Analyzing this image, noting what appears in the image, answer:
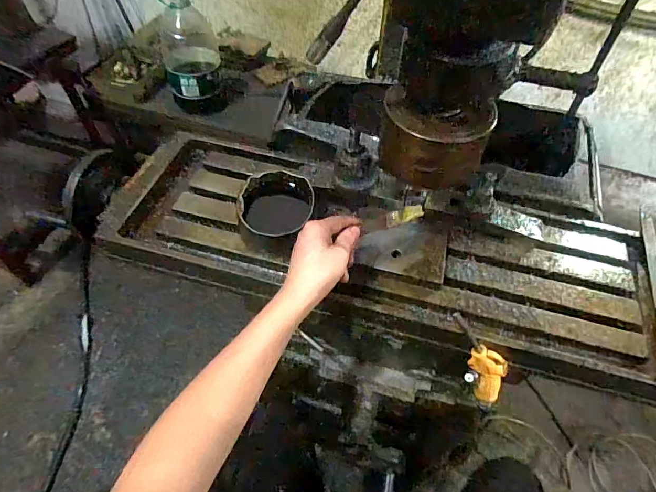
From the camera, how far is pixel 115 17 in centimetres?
191.7

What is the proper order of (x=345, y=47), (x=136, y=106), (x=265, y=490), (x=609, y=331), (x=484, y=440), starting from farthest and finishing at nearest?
1. (x=345, y=47)
2. (x=136, y=106)
3. (x=484, y=440)
4. (x=265, y=490)
5. (x=609, y=331)

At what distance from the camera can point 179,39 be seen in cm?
127.6

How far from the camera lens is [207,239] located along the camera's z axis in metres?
0.585

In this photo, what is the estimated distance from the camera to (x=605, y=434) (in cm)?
121.4

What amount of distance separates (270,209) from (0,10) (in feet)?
4.206

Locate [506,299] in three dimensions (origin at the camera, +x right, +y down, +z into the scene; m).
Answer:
(0.235, 0.069, 0.536)

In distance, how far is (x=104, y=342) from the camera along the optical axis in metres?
1.395

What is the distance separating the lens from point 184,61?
53.23 inches

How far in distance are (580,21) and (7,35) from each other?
183.7 cm

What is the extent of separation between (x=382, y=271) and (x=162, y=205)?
35.7cm

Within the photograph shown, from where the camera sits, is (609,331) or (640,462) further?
(640,462)

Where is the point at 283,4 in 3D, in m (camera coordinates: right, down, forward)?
(-0.180, -0.998, 1.663)

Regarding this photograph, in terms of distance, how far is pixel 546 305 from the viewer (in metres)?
0.533

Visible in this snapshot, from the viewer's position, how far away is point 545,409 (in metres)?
1.281

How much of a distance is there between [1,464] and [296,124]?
1.199 meters

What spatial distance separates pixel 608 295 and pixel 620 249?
10.5 cm

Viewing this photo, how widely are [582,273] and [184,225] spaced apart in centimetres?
56.5

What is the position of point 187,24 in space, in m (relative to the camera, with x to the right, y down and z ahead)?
(-0.434, -0.690, 1.266)

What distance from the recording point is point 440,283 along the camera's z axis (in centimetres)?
53.4

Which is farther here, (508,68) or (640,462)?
(640,462)

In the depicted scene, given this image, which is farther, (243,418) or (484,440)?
(484,440)

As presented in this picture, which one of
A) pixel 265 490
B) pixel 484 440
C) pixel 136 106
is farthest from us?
pixel 136 106
